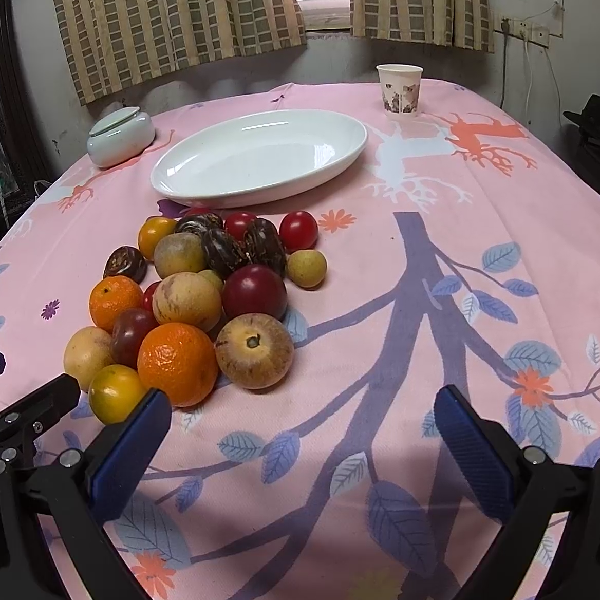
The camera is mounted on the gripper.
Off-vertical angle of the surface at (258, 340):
68 degrees
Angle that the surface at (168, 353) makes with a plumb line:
72 degrees
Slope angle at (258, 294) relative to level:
43 degrees
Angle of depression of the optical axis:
50 degrees
